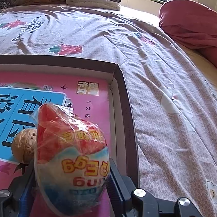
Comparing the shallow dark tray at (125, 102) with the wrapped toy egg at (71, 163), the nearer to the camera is the wrapped toy egg.
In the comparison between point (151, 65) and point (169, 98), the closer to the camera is point (169, 98).
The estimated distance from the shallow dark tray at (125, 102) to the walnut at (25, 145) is 5 inches.
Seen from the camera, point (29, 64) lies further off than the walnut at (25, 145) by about 5 inches.
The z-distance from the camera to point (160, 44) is 19 inches.
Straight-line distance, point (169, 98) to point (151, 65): 5 inches.
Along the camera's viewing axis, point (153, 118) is 8 inches out.
